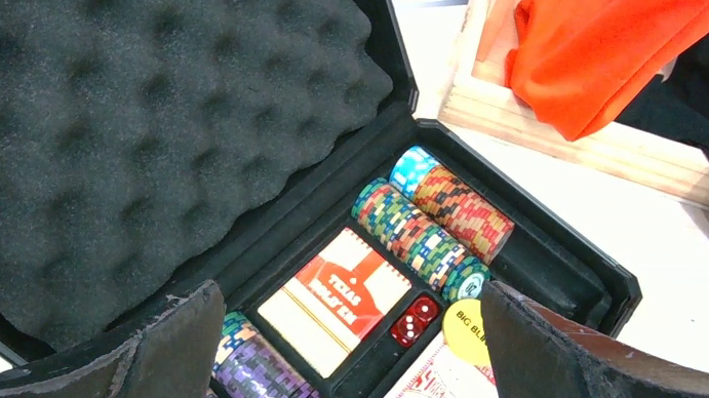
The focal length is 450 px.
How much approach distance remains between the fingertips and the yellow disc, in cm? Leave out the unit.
7.7
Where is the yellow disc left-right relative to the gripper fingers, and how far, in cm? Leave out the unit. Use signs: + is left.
-8.0
